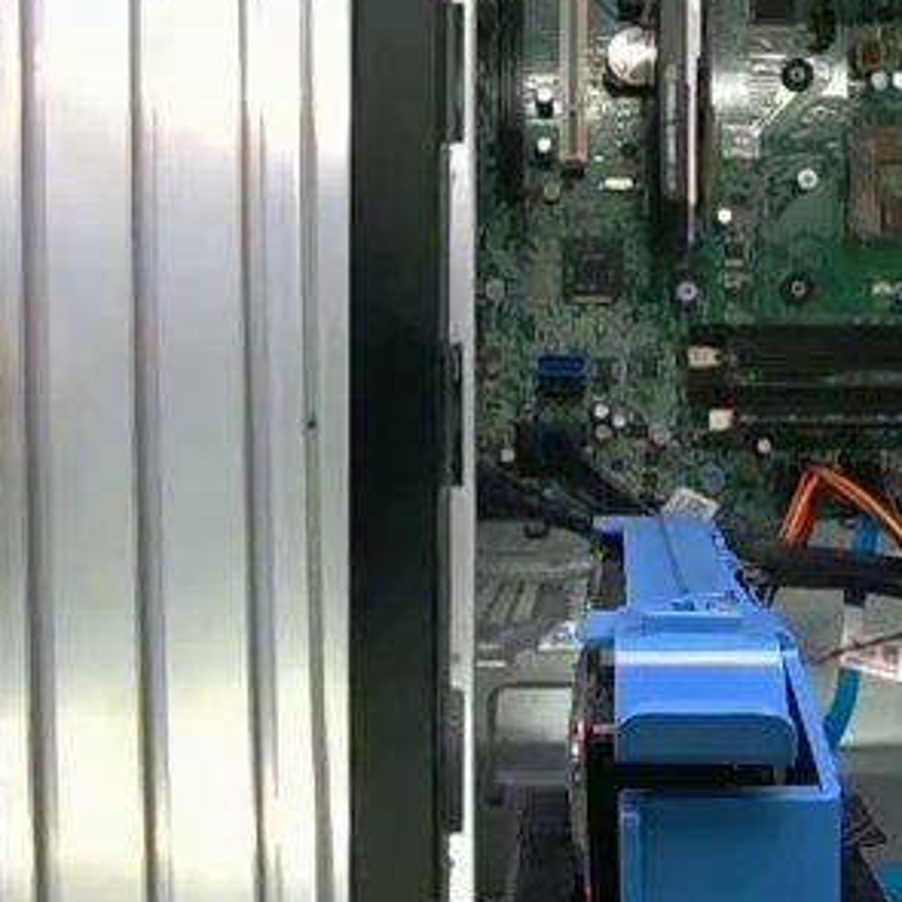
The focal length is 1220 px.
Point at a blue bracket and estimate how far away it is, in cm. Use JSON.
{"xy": [726, 860], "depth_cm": 11.5}
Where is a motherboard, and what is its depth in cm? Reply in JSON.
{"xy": [820, 133], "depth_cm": 42.2}
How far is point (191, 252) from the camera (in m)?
0.44
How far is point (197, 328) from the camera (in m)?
0.44
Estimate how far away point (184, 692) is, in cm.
43.3
